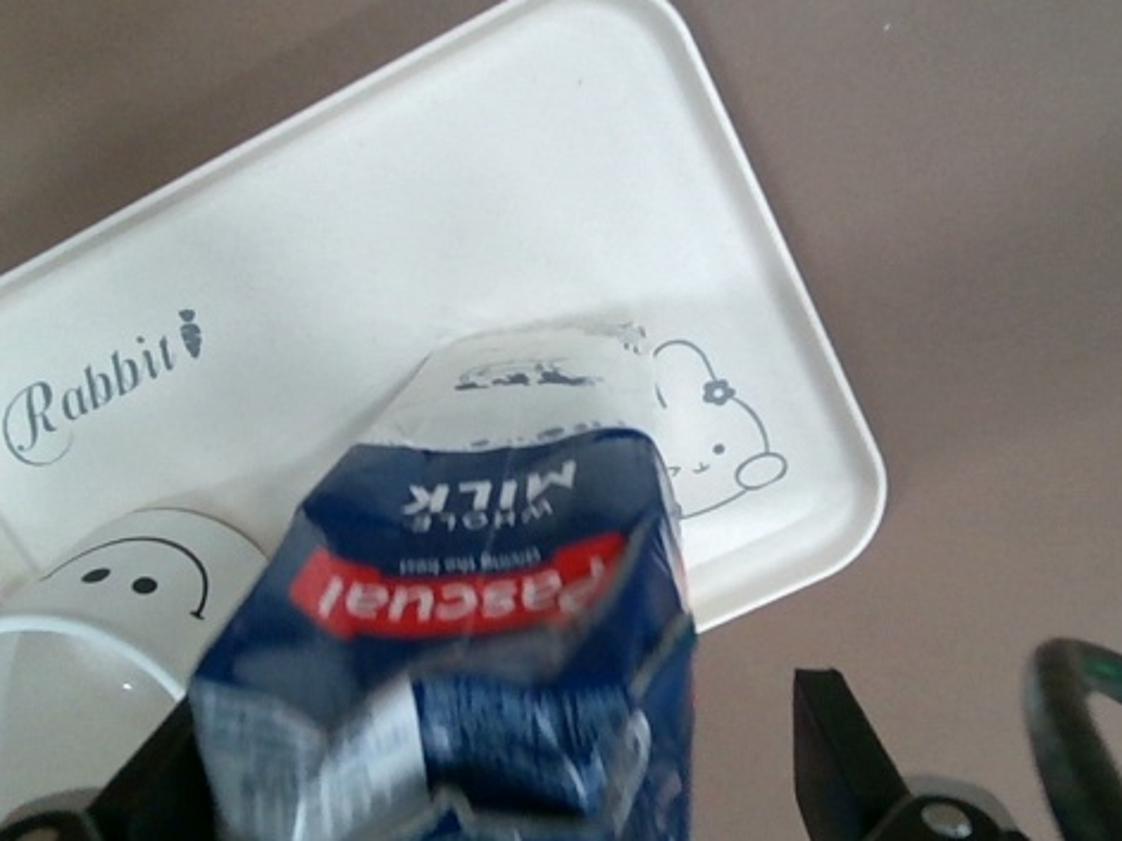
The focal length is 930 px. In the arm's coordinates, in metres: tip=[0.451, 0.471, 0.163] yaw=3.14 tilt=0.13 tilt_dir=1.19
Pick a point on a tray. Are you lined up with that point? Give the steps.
Tray: at (541, 167)
Spot straight below the gripper: (568, 413)
Error right in the picture ≈ -0.006 m
Error up in the picture ≈ 0.084 m
Picture right, in the arm's axes = (cos(yaw), sin(yaw)) = (cos(3.14), sin(3.14)) = (-1.000, 0.002)
Picture up, in the arm's axes = (-sin(yaw), cos(yaw)) = (-0.002, -1.000)
Move = error right · picture right + error up · picture up = -0.006 · (-1.000, 0.002) + 0.084 · (-0.002, -1.000) = (0.006, -0.084) m
New position = tip + move = (0.451, 0.471) + (0.006, -0.084) = (0.457, 0.387) m
Distance to move = √(0.006² + (-0.084)²) = 0.084 m
Lined up (within 0.02 m)? 0.084 ≥ 0.02, so no
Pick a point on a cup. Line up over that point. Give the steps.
Cup: at (29, 704)
Spot straight below the gripper: (568, 413)
Error right in the picture ≈ -0.168 m
Error up in the picture ≈ -0.076 m
Picture right, in the arm's axes = (cos(yaw), sin(yaw)) = (cos(3.14), sin(3.14)) = (-1.000, 0.002)
Picture up, in the arm's axes = (-sin(yaw), cos(yaw)) = (-0.002, -1.000)
Move = error right · picture right + error up · picture up = -0.168 · (-1.000, 0.002) + (-0.076) · (-0.002, -1.000) = (0.168, 0.076) m
New position = tip + move = (0.451, 0.471) + (0.168, 0.076) = (0.619, 0.547) m
Distance to move = √(0.168² + 0.076²) = 0.184 m
Lined up already (within 0.02 m)? 0.184 ≥ 0.02, so no
